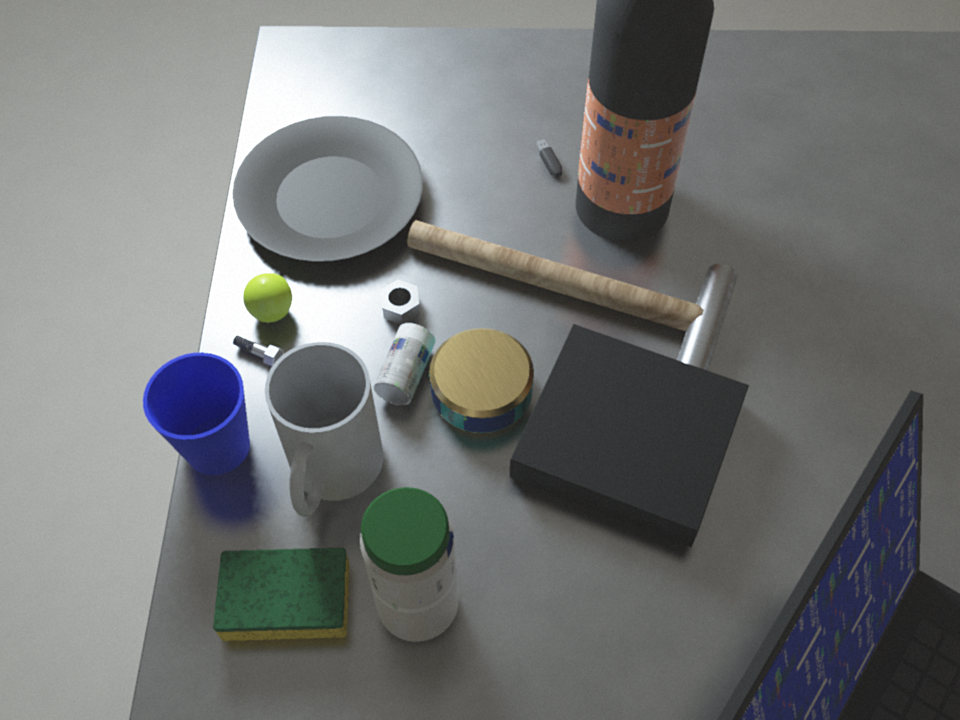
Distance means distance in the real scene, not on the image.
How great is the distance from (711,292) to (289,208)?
0.393 meters

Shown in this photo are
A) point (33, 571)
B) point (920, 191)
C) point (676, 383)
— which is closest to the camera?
point (676, 383)

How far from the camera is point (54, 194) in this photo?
1.963 metres

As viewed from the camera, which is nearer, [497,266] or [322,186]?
[497,266]

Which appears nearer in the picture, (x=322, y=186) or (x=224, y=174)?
(x=322, y=186)

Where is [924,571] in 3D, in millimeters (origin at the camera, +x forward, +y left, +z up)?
(807, -336, -160)

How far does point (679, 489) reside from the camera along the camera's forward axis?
80.9 centimetres

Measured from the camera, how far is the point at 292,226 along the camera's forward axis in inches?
38.65

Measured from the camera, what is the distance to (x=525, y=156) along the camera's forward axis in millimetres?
1031

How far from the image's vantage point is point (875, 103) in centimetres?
106.4

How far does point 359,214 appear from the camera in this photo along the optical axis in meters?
0.989

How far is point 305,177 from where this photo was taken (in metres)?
1.013

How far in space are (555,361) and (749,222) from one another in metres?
0.238

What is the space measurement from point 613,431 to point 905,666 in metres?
0.267

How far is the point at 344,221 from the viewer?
0.984 metres

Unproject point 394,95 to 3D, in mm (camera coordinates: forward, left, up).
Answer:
(1075, 86, 267)

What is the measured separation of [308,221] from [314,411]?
0.214 metres
